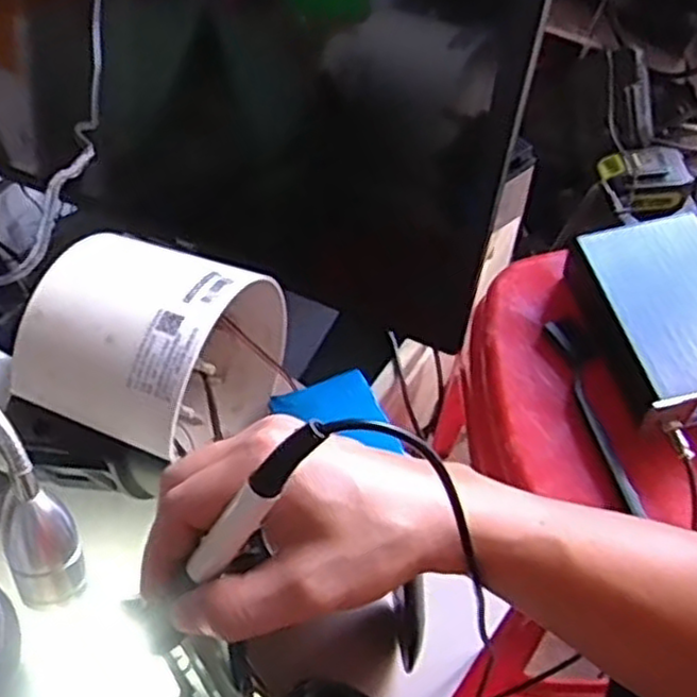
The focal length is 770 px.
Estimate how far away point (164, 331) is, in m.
0.412
